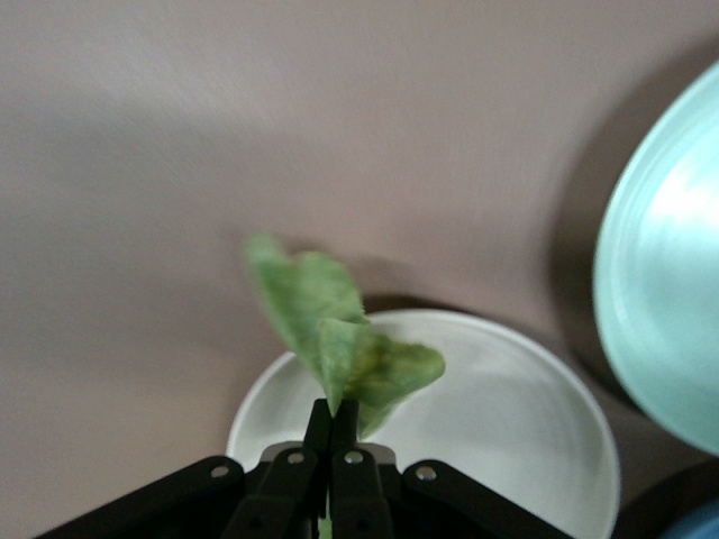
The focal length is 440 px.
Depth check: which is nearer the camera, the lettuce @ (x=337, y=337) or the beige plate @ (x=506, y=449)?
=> the lettuce
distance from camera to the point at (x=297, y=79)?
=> around 0.201m
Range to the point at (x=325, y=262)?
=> around 0.177m
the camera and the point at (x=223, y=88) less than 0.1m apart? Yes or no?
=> no
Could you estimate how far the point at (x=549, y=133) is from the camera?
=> around 0.198m
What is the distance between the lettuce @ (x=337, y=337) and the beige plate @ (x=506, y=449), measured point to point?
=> around 0.132m
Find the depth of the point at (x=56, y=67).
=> around 0.208m
